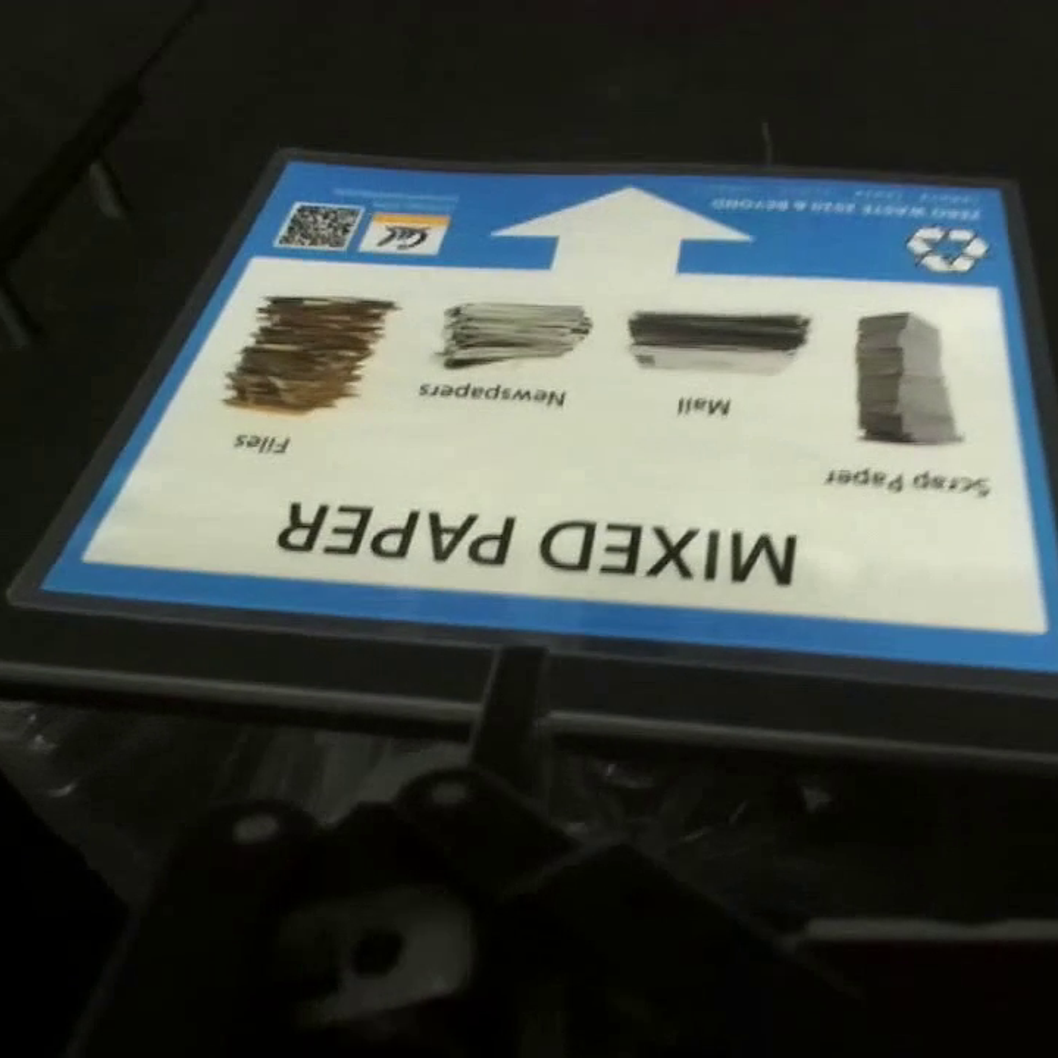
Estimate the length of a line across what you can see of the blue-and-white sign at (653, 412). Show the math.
True span ≈ 29.0 cm
Edge pixels: (153, 387), (1044, 433)
Span in the image = √((1044 − 153)² + (433 − 387)²) = 892 px
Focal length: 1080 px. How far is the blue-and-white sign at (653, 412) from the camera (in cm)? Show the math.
Distance = focal length × true span / span in the image = 1080 × 29.0 / 892 = 35.1 cm
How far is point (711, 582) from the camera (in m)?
0.30
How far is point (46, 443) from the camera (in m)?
0.34
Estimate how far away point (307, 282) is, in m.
0.40
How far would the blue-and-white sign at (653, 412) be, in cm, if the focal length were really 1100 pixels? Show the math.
Distance = focal length × true span / span in the image = 1100 × 29.0 / 892 = 35.8 cm
